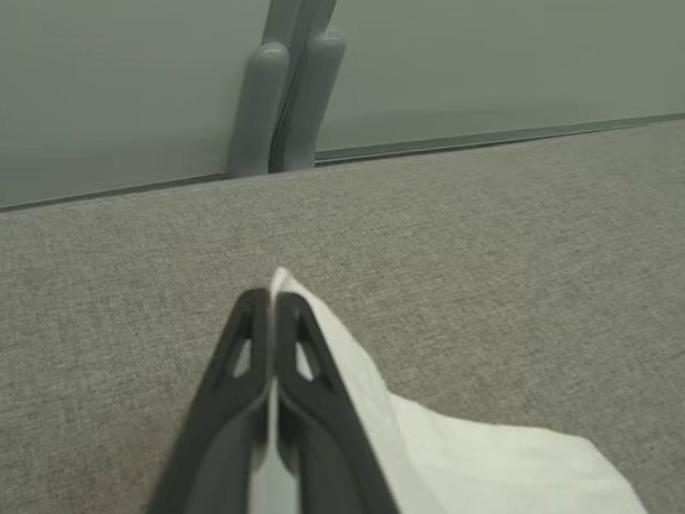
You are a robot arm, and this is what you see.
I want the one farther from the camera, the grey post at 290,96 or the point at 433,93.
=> point at 433,93
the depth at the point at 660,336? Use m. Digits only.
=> 0.196
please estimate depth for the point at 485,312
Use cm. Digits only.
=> 17.7
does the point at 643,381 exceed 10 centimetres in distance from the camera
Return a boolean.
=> True
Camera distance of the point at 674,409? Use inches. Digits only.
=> 7.0
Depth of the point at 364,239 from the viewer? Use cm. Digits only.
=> 18.7
